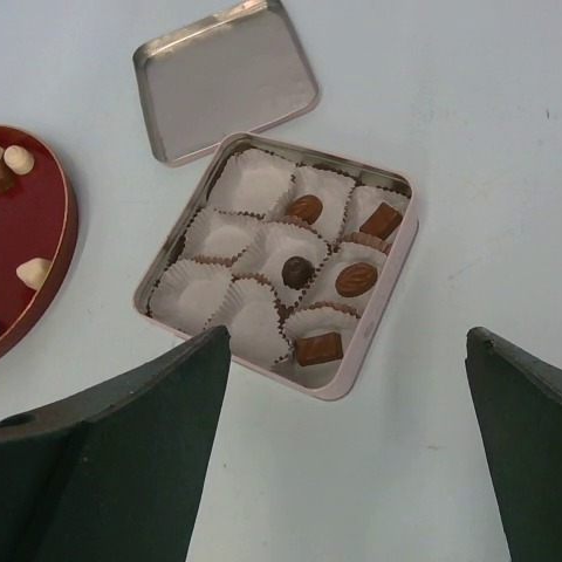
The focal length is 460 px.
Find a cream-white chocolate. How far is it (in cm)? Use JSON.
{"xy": [18, 157], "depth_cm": 49.5}
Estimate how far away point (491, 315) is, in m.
0.36
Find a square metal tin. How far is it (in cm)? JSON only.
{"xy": [231, 73], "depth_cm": 50.3}
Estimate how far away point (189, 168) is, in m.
0.47
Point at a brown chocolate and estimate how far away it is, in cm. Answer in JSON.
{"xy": [316, 350], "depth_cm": 35.4}
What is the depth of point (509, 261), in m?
0.37
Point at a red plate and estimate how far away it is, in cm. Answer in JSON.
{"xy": [25, 223], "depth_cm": 47.5}
